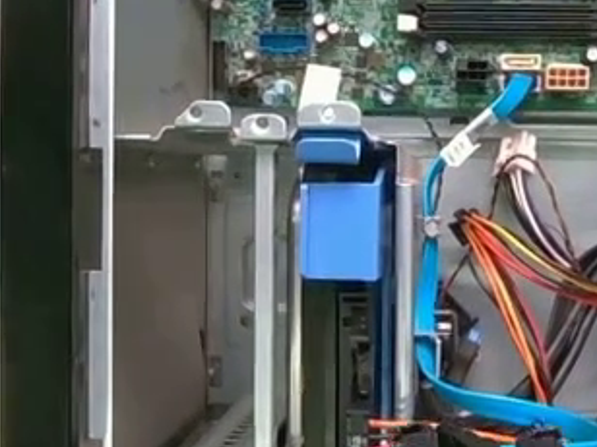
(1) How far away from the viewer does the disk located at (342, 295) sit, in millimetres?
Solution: 211 millimetres.
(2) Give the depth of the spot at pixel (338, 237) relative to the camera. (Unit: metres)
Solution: The spot at pixel (338, 237) sits about 0.207 metres away.
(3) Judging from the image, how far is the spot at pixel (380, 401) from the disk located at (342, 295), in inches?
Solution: It comes to 1.2 inches.
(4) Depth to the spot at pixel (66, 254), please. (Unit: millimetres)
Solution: It's 204 millimetres away.
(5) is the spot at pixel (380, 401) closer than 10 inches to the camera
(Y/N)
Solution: Y
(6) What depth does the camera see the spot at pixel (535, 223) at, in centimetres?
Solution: It's about 31.2 centimetres away.
